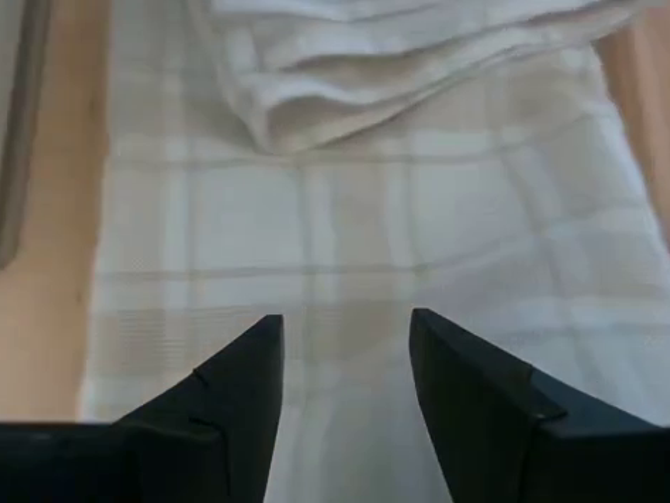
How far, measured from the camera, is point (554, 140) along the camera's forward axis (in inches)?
6.71

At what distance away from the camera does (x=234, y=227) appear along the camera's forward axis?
0.520ft

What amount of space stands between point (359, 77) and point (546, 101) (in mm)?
69

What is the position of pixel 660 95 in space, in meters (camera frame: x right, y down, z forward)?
(0.126, -0.060, 0.186)

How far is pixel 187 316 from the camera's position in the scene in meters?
0.148

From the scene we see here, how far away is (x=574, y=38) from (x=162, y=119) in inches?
6.28

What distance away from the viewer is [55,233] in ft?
0.535

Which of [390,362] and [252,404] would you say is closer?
[252,404]

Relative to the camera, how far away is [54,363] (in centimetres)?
15.1

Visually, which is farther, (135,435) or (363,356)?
(363,356)

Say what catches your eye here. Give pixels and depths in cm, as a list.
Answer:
- plaid cloth [343,350]: 15.1 cm

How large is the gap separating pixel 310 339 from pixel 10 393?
0.343 ft

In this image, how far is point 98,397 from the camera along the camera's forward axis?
0.140 metres

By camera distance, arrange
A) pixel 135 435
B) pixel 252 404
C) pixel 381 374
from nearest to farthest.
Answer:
pixel 135 435, pixel 252 404, pixel 381 374

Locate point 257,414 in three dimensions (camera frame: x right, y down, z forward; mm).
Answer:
(-12, 26, 72)

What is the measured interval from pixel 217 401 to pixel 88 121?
15.8 cm

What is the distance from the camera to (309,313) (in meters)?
0.155

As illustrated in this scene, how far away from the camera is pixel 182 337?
0.146 m
